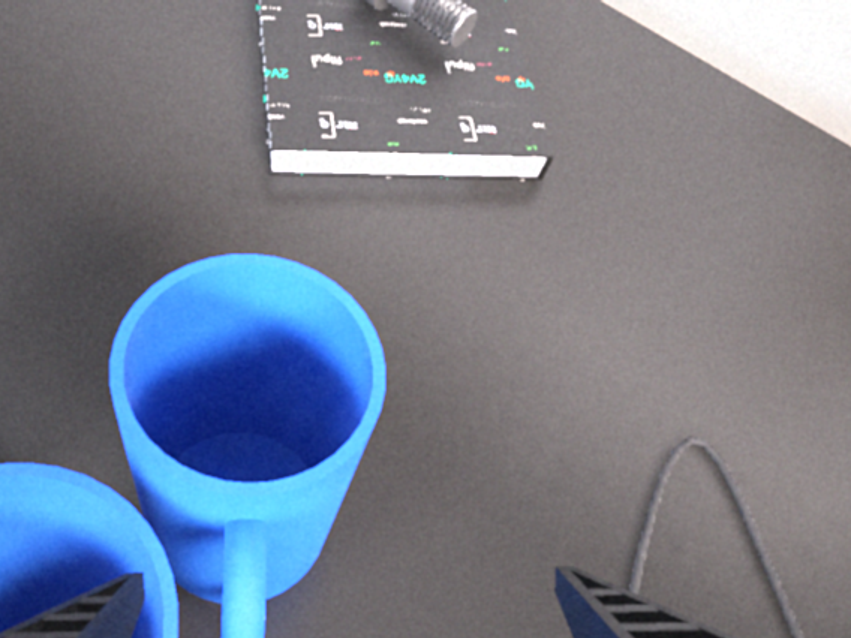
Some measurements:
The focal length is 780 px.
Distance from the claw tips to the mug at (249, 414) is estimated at 15.2 cm.
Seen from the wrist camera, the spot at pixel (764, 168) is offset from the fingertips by 22.1 cm to the right.
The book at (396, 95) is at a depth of 37.5 cm.
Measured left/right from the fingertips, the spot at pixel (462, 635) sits 4.0 cm to the right.
